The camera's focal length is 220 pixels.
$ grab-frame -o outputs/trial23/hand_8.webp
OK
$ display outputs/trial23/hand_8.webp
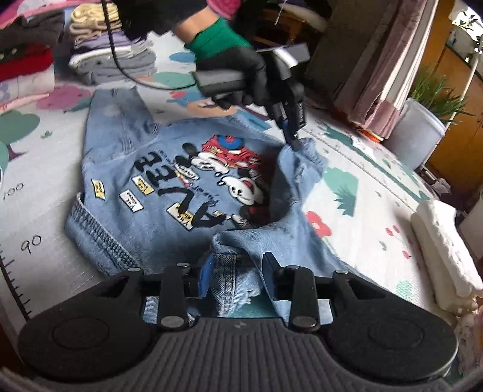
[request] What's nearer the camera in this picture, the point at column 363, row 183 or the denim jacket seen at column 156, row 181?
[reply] denim jacket seen at column 156, row 181
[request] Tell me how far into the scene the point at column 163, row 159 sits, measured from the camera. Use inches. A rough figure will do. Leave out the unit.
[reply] 11
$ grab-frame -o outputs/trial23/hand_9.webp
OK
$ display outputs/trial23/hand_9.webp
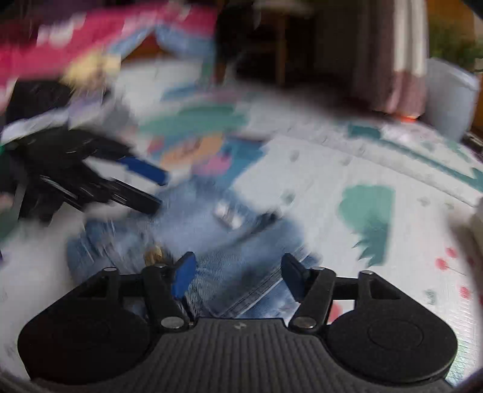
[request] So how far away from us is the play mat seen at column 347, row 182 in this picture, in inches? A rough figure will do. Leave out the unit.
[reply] 14
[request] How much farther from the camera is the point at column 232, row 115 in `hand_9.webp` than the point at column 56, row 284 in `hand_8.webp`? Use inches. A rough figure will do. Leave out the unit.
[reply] 19
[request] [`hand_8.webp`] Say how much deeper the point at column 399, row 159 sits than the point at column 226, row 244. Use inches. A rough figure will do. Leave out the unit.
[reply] 34
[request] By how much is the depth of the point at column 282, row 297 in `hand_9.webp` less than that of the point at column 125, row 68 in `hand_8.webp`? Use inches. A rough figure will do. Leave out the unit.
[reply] 12
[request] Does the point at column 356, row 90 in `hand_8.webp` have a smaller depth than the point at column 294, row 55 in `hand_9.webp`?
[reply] Yes
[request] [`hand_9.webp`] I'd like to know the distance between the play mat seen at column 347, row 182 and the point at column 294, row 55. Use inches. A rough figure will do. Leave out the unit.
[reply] 37
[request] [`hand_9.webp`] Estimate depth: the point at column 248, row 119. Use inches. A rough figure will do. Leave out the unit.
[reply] 23
